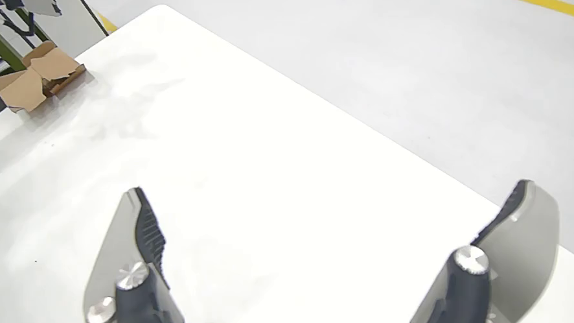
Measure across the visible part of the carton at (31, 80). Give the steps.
Real size ≈ 13.9 cm
Endpoints: (4, 102), (66, 54)
Apparent size = √((66 − 4)² + (102 − 54)²) = 78 px
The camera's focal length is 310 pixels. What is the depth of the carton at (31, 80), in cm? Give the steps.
Distance = focal length × real size / apparent size = 310 × 13.9 / 78 = 55.2 cm
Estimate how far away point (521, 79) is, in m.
1.208
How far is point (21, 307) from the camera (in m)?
0.350
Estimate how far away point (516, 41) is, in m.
1.333
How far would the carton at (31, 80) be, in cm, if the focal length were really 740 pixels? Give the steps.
Distance = focal length × real size / apparent size = 740 × 13.9 / 78 = 131.9 cm
